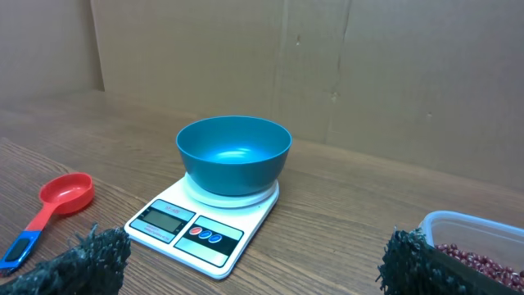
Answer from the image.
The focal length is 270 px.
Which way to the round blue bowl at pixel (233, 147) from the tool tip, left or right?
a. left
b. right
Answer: a
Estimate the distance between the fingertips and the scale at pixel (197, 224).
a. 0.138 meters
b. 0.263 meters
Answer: b
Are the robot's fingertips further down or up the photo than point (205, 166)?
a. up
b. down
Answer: b
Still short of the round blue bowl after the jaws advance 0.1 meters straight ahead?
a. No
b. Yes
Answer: b
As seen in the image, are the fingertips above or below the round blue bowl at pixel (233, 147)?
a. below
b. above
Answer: a
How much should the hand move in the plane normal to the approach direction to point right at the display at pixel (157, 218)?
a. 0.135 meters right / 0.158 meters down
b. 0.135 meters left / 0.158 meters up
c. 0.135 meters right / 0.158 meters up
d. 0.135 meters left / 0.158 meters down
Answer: d
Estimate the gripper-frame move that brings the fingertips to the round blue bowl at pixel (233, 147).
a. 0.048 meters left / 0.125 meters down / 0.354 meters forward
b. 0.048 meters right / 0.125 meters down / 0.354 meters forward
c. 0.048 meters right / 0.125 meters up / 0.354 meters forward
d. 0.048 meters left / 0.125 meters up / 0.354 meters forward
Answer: a
